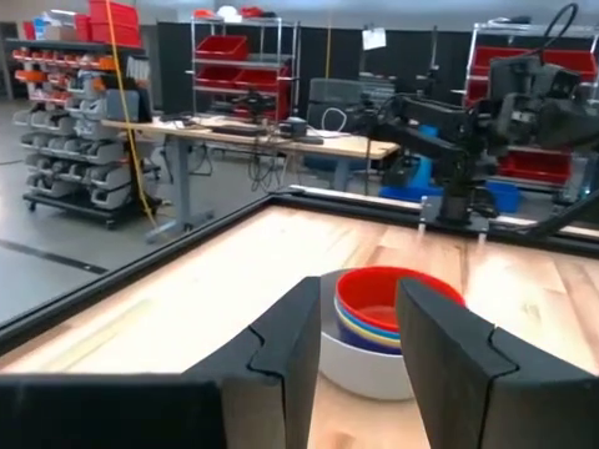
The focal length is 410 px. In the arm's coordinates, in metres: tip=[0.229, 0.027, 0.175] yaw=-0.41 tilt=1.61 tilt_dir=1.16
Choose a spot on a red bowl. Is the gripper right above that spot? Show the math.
Red bowl: pixel (386, 291)
Going straight down, the gripper lands: below the image
Error right in the image ≈ 0.066 m
Error up in the image ≈ 0.275 m
Image right, in the arm's axes = (cos(yaw), sin(yaw)) = (cos(-0.41), sin(-0.41)) = (0.917, -0.399)
Image up, in the arm's axes = (-sin(yaw), cos(yaw)) = (0.399, 0.917)
Move = error right × image right + error up × image up = 0.066 × (0.917, -0.399) + 0.275 × (0.399, 0.917) = (0.170, 0.226) m
Goal = tip + move = (0.229, 0.027) + (0.170, 0.226) = (0.399, 0.253) m
Distance to move = √(0.170² + 0.226²) = 0.283 m
Lined up (within 0.02 m)? 0.283 ≥ 0.02, so no
